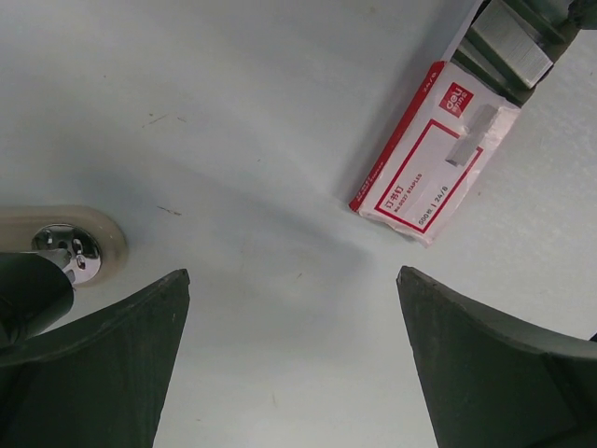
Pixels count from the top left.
> Estimate how far from the lens the surface at (314,155) is.
15.8 cm
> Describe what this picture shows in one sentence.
A small white and red Deli box lies on a pale grey surface, with dark gripper fingers at the bottom and other objects partly in view at the edges.
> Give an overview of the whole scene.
The view looks onto a plain, light grey surface with a few faint marks on it. A white and red box with printed text sits toward the upper right, beside a dark green object with a pale label. Two dark gripper fingers reach in from the bottom, and a beige object with a shiny round metal part is partly visible at the left.
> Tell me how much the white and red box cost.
Can't tell from the photo.
> distance from camera to the box @ (434,154)?
15.0 cm
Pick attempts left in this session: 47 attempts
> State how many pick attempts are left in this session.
There are 47 attempts left.
> For my depth test, please say which of the surface at (566,371) and the surface at (214,177) is the farther object.
the surface at (214,177)
